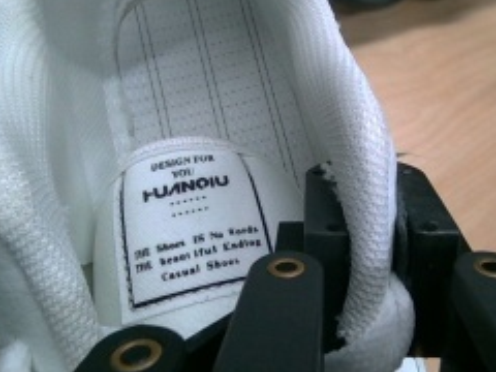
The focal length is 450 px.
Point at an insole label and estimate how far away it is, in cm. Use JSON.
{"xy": [195, 234], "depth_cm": 11.1}
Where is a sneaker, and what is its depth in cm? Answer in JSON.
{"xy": [172, 89], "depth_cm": 15.2}
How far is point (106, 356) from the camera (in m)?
0.058
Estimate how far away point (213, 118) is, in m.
0.149
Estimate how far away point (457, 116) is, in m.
0.337
